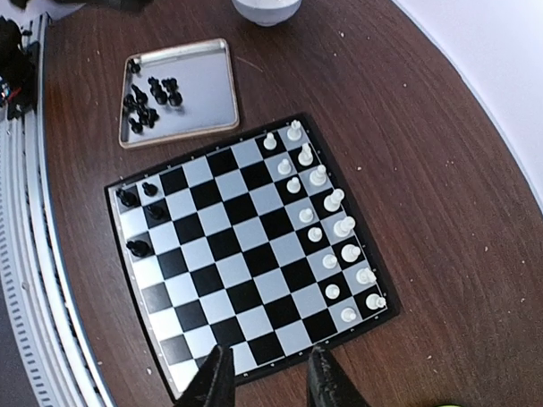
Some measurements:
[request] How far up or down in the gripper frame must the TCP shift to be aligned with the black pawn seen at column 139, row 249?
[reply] Down 3.9 in.
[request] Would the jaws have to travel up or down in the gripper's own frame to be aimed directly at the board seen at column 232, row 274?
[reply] Down.
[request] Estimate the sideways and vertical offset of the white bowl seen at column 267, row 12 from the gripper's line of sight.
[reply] Left 0.0 in, then up 6.9 in.
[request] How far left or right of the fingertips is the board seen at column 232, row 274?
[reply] Left 1.6 in.
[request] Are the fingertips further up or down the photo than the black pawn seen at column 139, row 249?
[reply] Down.
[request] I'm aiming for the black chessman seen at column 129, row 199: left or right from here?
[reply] Left.
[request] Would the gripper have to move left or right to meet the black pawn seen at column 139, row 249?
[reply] Left.
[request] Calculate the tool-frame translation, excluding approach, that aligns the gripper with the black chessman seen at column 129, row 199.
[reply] Left 6.6 in, then down 2.3 in.
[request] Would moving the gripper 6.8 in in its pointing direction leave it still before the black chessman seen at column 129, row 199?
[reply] Yes.
